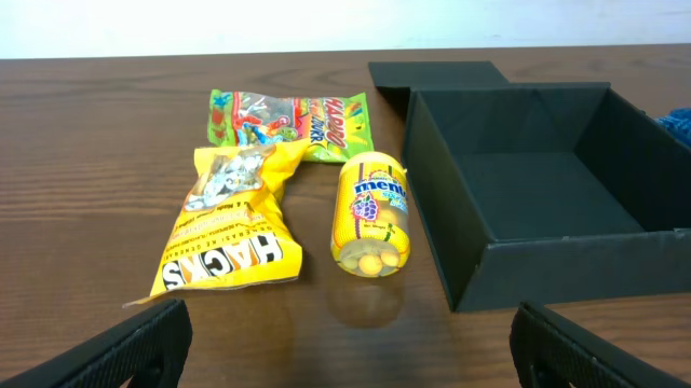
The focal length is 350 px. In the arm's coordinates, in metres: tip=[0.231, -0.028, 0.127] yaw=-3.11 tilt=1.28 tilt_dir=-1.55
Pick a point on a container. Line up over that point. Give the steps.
Container: pixel (541, 184)
Going straight down, the gripper lands: below the picture
Gap right in the picture: about 0.198 m
Gap up in the picture: about 0.217 m
Picture right, in the arm's axes = (cos(yaw), sin(yaw)) = (cos(-3.11), sin(-3.11)) = (-1.000, -0.032)
Picture up, in the arm's axes = (-sin(yaw), cos(yaw)) = (0.032, -1.000)
Move = gap right * picture right + gap up * picture up = 0.198 * (-1.000, -0.032) + 0.217 * (0.032, -1.000) = (-0.191, -0.223) m
New position = tip + move = (0.231, -0.028) + (-0.191, -0.223) = (0.040, -0.251) m
Length of the move = sqrt((-0.191)^2 + (-0.223)^2) = 0.294 m
Lined up before the move (within 0.02 m)? 0.294 >= 0.02, so no
